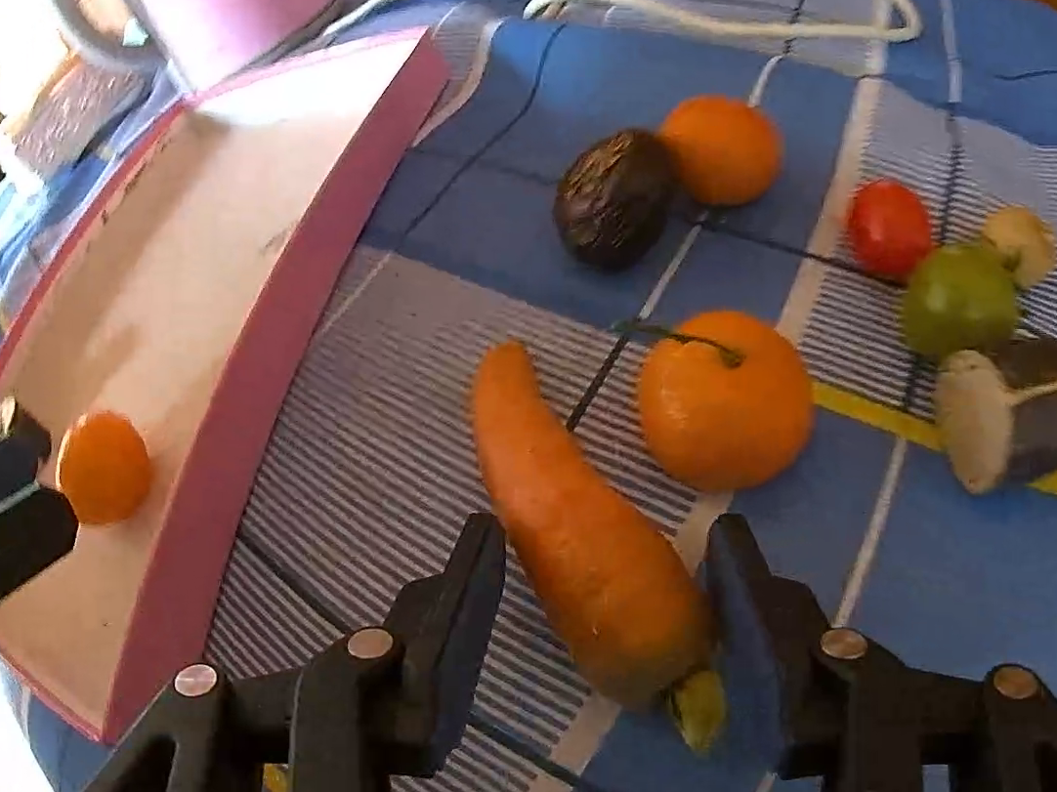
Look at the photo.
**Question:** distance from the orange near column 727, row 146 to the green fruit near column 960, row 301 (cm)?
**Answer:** 8.0 centimetres

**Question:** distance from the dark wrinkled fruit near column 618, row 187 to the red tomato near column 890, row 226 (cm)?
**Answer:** 7.7 centimetres

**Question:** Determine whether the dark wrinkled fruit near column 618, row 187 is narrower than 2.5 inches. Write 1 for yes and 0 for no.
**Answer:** 1

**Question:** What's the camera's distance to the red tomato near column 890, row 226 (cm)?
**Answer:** 15.1 centimetres

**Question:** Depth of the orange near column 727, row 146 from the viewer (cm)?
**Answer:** 16.5 centimetres

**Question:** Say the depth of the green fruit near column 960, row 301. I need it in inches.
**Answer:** 5.0 inches

